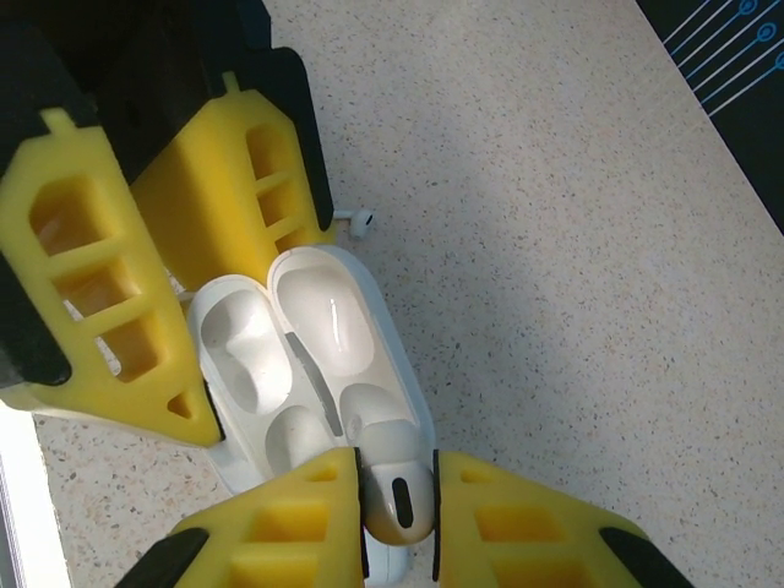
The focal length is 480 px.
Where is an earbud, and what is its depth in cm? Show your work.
Pixel: (395, 500)
Edges: (391, 420), (402, 544)
Size in the image = √((402 - 391)² + (544 - 420)²) = 124 px
Physical size ≈ 2.2 cm
Distance = focal length × physical size / size in the image = 480 × 2.2 / 124 = 8.5 cm
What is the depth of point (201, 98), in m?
0.086
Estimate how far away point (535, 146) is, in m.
0.450
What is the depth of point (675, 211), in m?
0.486
